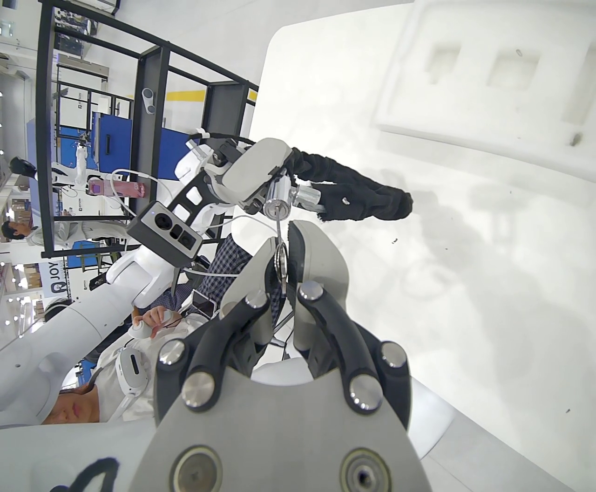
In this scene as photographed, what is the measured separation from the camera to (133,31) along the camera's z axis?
0.621m

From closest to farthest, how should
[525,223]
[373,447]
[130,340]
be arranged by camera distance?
1. [373,447]
2. [525,223]
3. [130,340]

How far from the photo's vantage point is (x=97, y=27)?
3.967 m

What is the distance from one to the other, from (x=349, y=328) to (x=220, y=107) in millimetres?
1289

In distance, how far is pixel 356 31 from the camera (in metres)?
0.406

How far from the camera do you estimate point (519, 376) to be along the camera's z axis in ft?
0.926

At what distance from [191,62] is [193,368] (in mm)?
2595

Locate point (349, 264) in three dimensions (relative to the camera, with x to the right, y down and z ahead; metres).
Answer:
(0.121, 0.056, 0.459)

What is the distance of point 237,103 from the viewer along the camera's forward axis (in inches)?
38.78

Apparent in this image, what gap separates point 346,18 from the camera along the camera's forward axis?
0.417m

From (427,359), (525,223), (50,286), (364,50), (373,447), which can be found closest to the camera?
(373,447)

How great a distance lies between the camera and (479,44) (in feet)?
0.870

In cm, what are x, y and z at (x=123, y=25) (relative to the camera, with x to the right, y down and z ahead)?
(-50.8, -64.6, 60.2)

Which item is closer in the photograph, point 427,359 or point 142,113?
point 427,359

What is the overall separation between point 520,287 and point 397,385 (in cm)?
36.5

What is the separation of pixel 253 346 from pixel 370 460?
0.163 feet

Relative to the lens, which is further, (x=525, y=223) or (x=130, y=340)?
(x=130, y=340)

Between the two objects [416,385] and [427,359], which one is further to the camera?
[416,385]

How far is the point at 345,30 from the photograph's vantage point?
421mm

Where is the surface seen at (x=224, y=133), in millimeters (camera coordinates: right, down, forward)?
(-333, -520, 1088)

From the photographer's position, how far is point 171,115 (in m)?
2.456

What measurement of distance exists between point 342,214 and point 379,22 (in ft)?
1.448

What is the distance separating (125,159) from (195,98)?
915 millimetres
